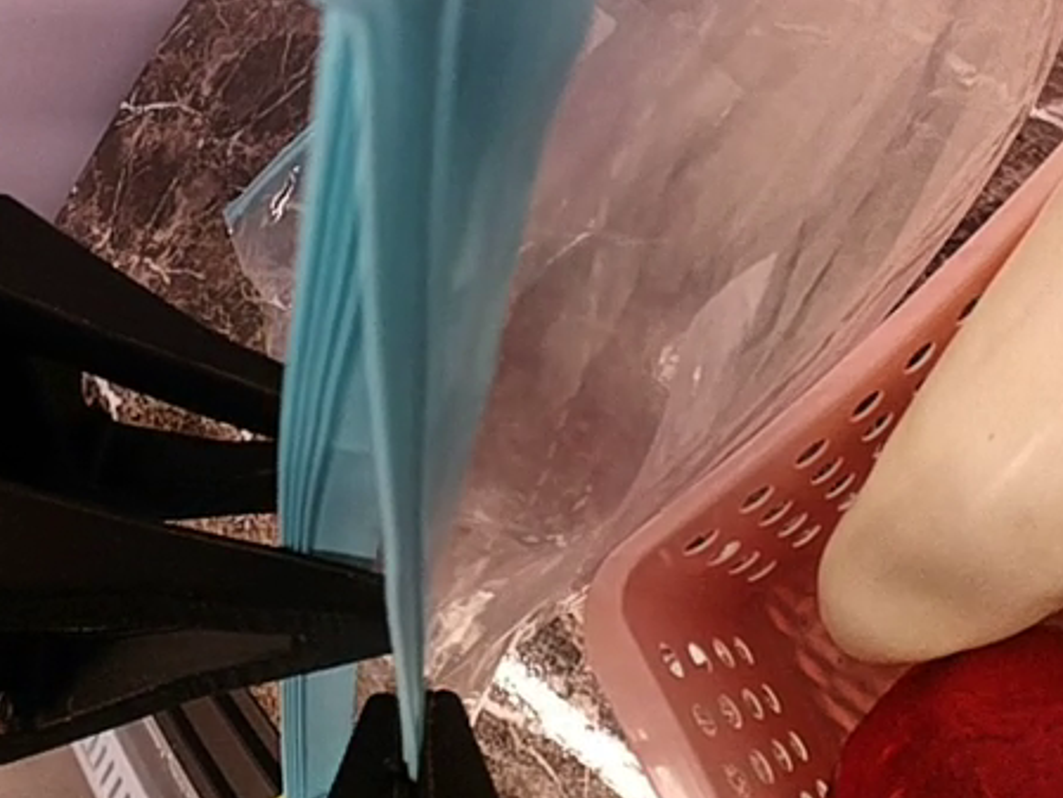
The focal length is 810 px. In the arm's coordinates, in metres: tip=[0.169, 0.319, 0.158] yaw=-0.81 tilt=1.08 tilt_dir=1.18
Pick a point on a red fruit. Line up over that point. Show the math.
Red fruit: at (1002, 763)
Going straight down, the gripper lands at: (624, 713)
Error right in the image ~ 0.070 m
Error up in the image ~ -0.020 m
Image right, in the arm's axes = (cos(yaw), sin(yaw)) = (cos(-0.81), sin(-0.81)) = (0.689, -0.724)
Image up, in the arm's axes = (-sin(yaw), cos(yaw)) = (0.724, 0.689)
Move = error right * image right + error up * image up = 0.070 * (0.689, -0.724) + (-0.020) * (0.724, 0.689) = (0.034, -0.064) m
New position = tip + move = (0.169, 0.319) + (0.034, -0.064) = (0.203, 0.255) m
Length of the move = sqrt(0.034**2 + (-0.064)**2) = 0.072 m
Lined up already (within 0.02 m)? 0.072 >= 0.02, so no
